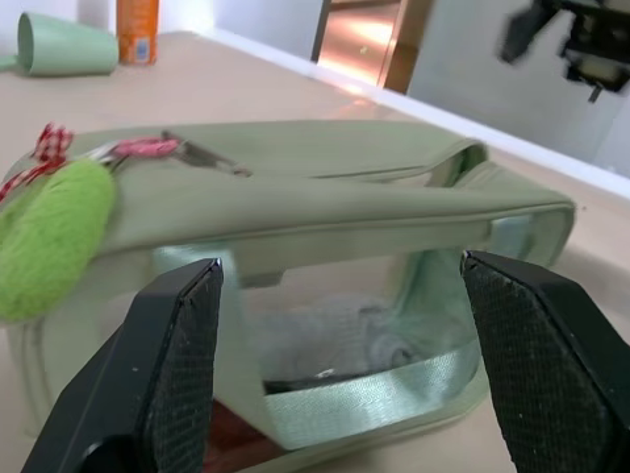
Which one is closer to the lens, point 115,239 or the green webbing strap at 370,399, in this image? point 115,239
